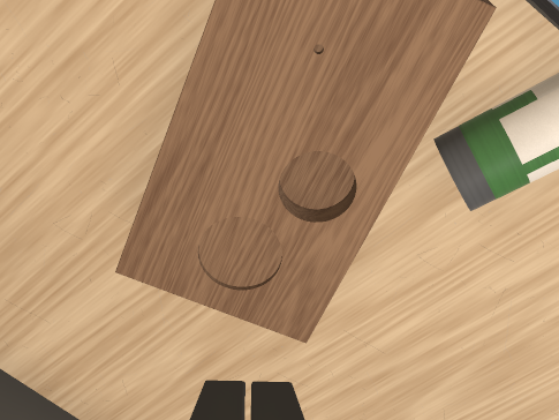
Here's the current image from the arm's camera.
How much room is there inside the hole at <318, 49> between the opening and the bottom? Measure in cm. 0.4
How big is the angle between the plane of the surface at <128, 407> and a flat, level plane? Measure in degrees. 0
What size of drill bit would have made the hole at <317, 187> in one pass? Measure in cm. 4.0
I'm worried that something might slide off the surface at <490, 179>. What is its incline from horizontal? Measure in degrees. 4
